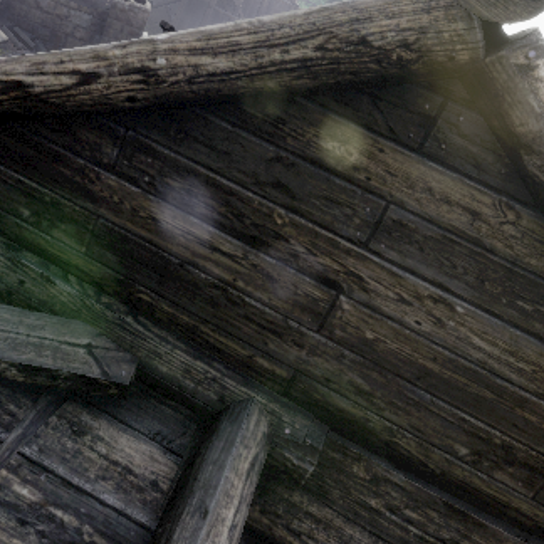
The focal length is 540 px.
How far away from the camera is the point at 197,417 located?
3.42 m

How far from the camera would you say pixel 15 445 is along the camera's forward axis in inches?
112

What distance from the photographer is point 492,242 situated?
274 cm

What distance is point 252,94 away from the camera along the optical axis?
2.61 meters

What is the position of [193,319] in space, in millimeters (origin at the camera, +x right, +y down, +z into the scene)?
(-480, 264, 3425)

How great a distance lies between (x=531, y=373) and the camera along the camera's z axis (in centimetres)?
300

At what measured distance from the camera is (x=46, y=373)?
117 inches

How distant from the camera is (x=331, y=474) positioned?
11.5 feet

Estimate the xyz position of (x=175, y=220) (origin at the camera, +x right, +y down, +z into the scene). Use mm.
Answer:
(-567, -320, 3156)

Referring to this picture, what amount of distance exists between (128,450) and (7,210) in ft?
5.45

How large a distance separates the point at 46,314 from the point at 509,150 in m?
2.70

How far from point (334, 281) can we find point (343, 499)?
1383 millimetres

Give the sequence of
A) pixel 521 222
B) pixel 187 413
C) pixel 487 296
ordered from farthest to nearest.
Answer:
1. pixel 187 413
2. pixel 487 296
3. pixel 521 222

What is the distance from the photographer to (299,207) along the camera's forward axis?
2917 mm

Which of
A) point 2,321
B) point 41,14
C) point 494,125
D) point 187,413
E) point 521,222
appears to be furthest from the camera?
point 41,14

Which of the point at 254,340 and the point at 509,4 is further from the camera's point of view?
the point at 254,340

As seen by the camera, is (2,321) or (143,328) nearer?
(2,321)

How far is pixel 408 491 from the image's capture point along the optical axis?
11.3 feet

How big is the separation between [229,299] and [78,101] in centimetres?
143

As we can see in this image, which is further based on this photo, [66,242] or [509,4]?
[66,242]

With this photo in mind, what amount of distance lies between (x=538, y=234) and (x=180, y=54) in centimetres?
199

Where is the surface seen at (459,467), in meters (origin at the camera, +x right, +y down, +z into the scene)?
(1.09, 1.09, 3.38)

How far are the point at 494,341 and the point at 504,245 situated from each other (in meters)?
0.55
